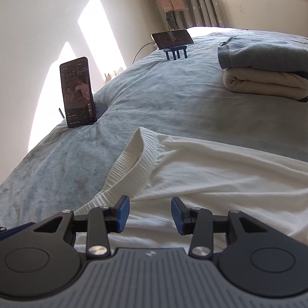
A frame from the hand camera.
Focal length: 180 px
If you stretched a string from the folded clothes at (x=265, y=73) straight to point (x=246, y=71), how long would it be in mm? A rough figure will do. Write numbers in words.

Forty-one millimetres

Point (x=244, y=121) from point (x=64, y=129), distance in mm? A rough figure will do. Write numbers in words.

Three hundred ninety-four millimetres

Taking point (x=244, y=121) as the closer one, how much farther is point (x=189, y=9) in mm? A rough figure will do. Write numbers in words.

One thousand three hundred eighty-seven millimetres

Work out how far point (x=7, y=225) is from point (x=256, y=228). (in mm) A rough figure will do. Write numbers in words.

Three hundred twenty-five millimetres

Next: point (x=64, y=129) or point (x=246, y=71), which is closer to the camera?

Point (x=246, y=71)

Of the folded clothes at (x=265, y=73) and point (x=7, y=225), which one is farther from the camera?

The folded clothes at (x=265, y=73)

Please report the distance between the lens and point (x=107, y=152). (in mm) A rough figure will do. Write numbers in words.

Two hundred eighty millimetres

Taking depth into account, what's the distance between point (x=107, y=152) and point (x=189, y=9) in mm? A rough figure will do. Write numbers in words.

Two thousand three hundred twenty-eight millimetres

